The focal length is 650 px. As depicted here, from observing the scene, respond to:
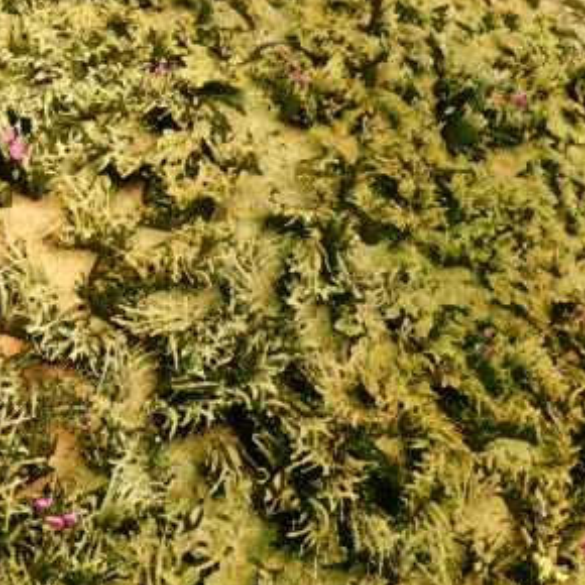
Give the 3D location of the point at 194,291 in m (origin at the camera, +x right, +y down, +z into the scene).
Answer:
(-0.43, -0.03, 2.95)

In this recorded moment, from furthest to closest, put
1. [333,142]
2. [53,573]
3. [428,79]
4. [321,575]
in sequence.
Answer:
1. [428,79]
2. [333,142]
3. [321,575]
4. [53,573]

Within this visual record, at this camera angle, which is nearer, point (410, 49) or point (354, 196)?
point (354, 196)

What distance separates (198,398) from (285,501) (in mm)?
503

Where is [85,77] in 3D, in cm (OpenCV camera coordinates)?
(-106, -112, 325)

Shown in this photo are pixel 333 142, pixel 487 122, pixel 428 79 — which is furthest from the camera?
pixel 428 79

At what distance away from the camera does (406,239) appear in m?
3.30

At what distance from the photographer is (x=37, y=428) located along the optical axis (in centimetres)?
250

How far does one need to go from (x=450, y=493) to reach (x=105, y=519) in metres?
1.31

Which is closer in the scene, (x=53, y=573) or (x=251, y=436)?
(x=53, y=573)

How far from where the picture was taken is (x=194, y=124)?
324 centimetres

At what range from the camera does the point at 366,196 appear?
3255 mm

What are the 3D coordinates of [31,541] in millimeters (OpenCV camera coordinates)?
(-872, 808, 2440)

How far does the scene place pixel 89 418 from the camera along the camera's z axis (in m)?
2.67

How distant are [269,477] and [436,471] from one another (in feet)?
2.37

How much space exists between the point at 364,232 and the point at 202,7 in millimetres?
1710

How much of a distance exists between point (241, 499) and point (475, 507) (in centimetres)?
98

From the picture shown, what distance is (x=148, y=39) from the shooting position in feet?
11.7

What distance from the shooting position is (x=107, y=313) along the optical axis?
111 inches

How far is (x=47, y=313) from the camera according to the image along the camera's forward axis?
8.75 ft

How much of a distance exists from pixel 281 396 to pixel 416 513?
0.68 metres

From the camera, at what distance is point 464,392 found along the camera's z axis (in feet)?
9.57
